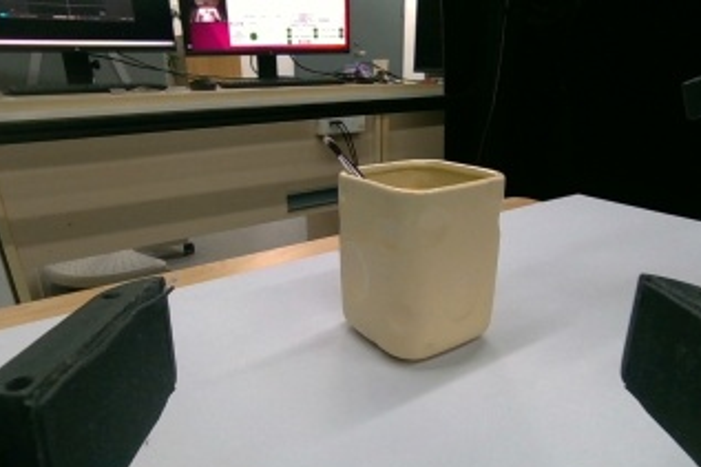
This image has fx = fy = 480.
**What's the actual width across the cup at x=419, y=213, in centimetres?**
Roughly 9.7 centimetres.

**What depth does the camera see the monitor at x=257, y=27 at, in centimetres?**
Roughly 167.1 centimetres.

